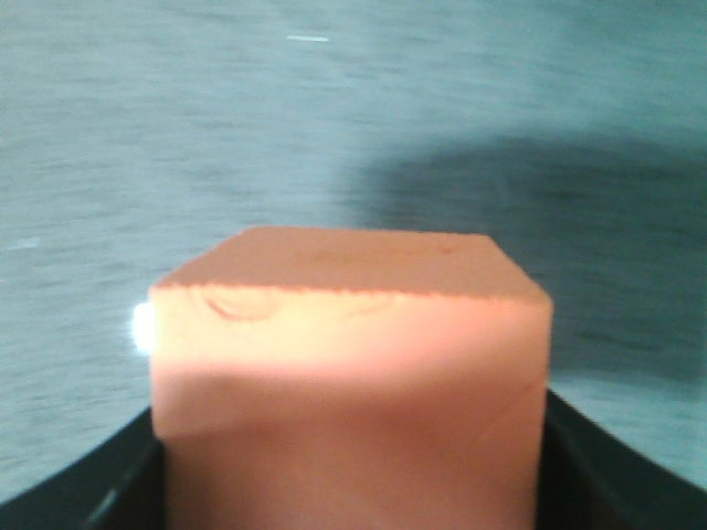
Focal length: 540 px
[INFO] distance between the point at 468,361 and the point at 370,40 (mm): 132
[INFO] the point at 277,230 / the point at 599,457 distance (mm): 74
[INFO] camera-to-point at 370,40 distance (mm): 176
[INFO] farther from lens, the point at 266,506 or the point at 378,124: point at 378,124
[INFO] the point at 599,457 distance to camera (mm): 73
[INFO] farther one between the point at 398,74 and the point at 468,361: point at 398,74
